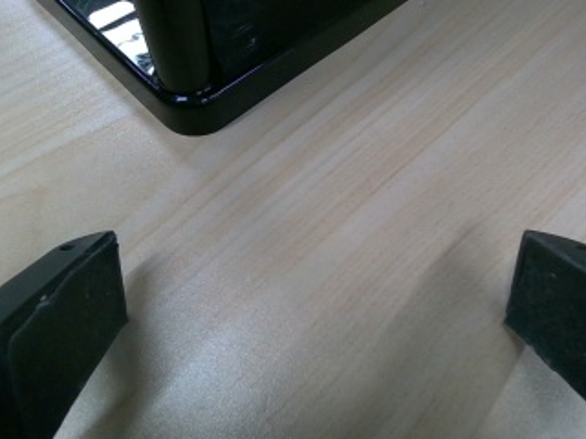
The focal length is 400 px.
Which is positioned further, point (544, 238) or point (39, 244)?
point (39, 244)

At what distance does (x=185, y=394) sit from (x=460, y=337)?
0.215 feet

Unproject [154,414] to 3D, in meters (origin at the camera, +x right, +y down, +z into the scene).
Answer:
(-0.031, 0.043, 0.086)

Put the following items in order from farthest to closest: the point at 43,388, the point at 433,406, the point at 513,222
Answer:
the point at 513,222, the point at 433,406, the point at 43,388

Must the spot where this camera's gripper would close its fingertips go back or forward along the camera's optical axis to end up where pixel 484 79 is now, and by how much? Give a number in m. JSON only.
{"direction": "forward", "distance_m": 0.020}

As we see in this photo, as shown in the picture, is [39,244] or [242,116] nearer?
[39,244]

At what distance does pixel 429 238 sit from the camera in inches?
4.23

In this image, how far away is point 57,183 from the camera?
0.362ft

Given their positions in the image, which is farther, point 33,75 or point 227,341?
point 33,75

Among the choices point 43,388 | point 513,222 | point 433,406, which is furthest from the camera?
point 513,222

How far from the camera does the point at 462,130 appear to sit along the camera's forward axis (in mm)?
124

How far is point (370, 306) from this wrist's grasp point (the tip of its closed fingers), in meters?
0.025

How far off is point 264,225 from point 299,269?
1.5 cm

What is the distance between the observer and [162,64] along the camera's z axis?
10.4 cm

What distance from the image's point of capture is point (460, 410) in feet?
0.293

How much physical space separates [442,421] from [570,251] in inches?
1.76

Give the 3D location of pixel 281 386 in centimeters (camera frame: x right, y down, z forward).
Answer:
(-0.3, 3.8, 9.0)

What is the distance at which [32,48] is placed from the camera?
13.3 centimetres

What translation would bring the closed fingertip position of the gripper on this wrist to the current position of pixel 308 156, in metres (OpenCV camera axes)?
(0.000, -0.026, 0.004)

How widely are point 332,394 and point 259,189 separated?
5.6 centimetres

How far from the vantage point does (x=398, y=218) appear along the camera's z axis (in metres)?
0.110

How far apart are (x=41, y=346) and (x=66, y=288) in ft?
0.033

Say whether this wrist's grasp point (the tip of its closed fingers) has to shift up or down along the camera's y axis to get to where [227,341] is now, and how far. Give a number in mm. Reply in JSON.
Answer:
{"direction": "down", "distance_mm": 21}

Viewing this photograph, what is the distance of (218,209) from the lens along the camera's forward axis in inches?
4.28

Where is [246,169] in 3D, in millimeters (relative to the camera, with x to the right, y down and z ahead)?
(-14, -15, 115)

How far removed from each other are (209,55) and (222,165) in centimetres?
3.0

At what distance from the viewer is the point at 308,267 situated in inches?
4.03
